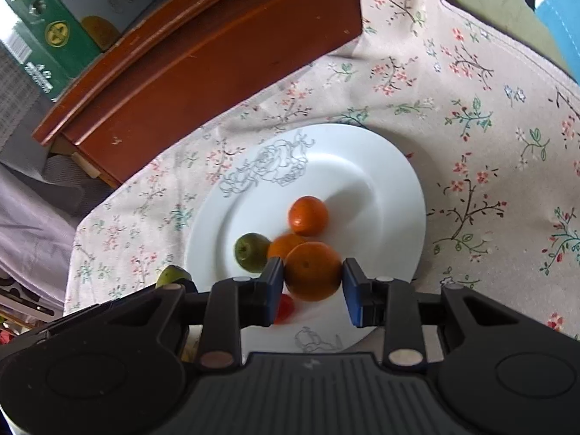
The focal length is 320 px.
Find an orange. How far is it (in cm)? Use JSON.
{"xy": [313, 264], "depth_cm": 13.8}
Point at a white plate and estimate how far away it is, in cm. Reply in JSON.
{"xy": [369, 186], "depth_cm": 23.8}
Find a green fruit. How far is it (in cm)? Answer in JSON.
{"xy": [251, 247], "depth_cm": 22.0}
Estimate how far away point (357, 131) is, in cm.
26.2
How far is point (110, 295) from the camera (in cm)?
31.6
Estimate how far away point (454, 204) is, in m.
0.21
